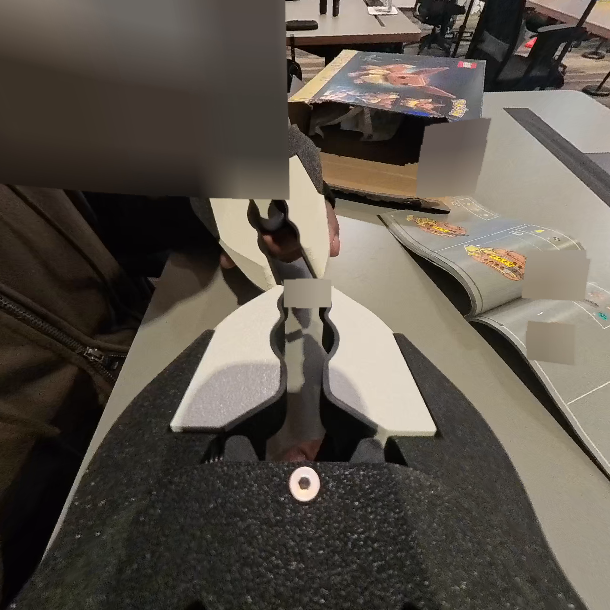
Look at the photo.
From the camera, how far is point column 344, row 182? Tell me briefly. Estimated at 37.8 centimeters.
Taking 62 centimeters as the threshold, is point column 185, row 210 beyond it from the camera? no
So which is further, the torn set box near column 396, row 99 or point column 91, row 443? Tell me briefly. The more distant is the torn set box near column 396, row 99.
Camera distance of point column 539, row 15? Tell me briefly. Its depth is about 233.3 centimeters.
